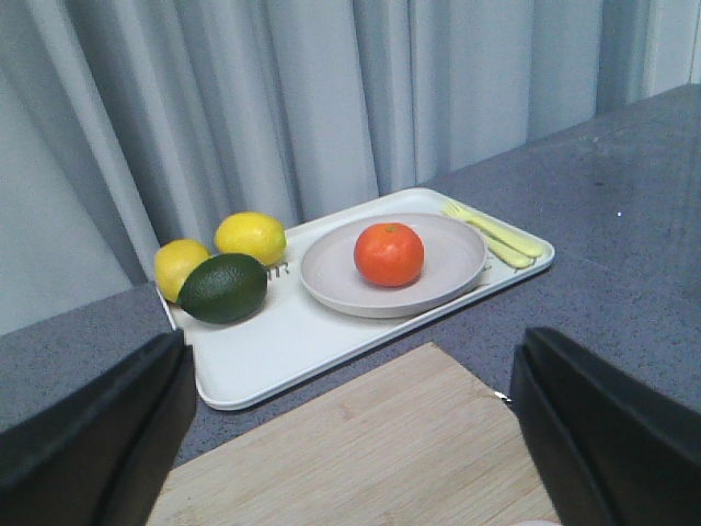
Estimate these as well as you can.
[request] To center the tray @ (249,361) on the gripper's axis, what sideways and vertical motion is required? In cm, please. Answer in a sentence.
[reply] To line the gripper up with the tray @ (249,361) in its own frame, it should move 8.5 centimetres to the left and 19.2 centimetres down.
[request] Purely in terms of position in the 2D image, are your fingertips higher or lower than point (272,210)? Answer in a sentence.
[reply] The fingertips are lower in the 2D image.
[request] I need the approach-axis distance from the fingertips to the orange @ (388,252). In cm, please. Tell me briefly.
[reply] Looks like 38.4 centimetres.
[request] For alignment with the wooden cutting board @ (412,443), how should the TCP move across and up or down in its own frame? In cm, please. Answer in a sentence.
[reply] It's 4.3 centimetres to the right and 17.8 centimetres down in the gripper's frame.
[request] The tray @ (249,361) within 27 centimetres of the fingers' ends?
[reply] no
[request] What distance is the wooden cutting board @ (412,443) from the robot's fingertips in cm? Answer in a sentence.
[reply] That's about 26.4 centimetres.
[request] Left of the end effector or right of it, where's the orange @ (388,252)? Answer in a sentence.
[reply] The answer is right.
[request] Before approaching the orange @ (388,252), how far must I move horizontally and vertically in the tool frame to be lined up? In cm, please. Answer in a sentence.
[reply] To line the gripper up with the orange @ (388,252) in its own frame, it should move 4.1 centimetres to the right and 12.0 centimetres down.
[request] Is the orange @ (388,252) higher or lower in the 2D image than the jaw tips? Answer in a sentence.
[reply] The orange @ (388,252) is higher in the 2D image.
